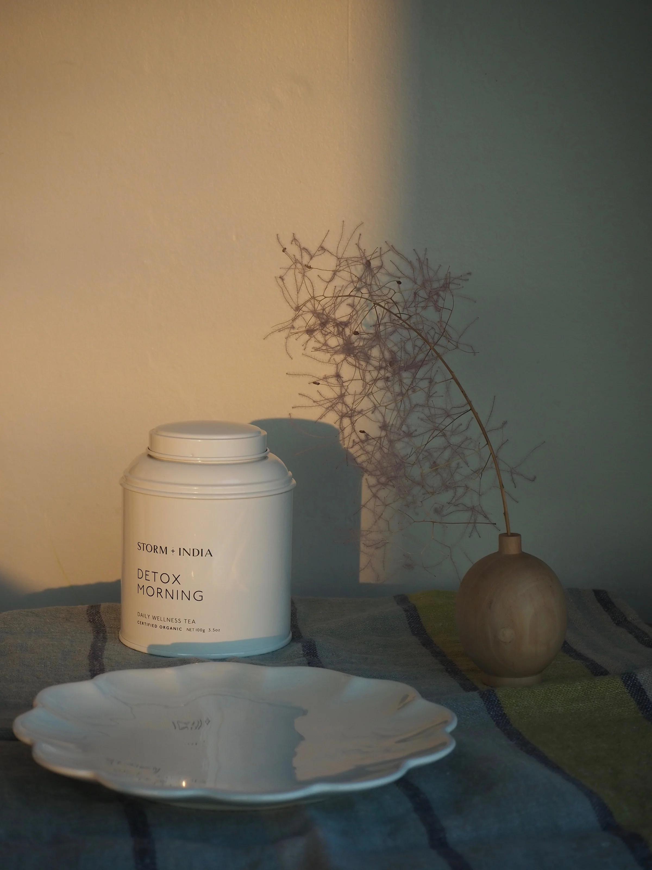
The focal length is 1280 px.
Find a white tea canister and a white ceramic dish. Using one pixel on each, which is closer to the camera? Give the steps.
White tea canister: at (207, 544), depth ≈ 75.2 cm
White ceramic dish: at (237, 732), depth ≈ 63.2 cm
Depths: 63.2 < 75.2
Closer: white ceramic dish
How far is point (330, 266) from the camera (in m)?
0.915
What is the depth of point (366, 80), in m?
0.900
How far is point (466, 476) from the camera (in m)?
0.940
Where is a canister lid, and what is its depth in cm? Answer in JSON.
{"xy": [207, 441], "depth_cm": 76.5}
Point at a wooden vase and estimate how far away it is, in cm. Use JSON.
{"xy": [510, 614], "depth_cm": 71.6}
